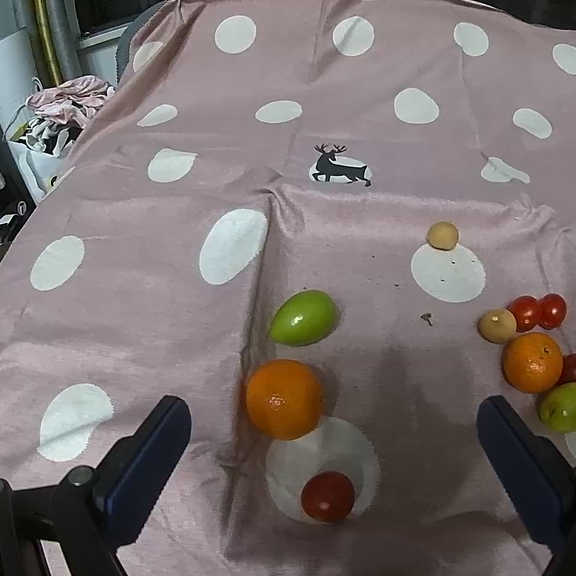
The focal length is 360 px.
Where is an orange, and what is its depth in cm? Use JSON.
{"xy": [283, 390], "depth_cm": 18.0}
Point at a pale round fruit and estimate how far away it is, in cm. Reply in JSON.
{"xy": [498, 324], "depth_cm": 23.8}
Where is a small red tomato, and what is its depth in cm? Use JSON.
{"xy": [329, 496], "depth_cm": 16.1}
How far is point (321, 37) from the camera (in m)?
0.449
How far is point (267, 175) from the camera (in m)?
0.324
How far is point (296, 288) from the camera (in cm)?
27.5
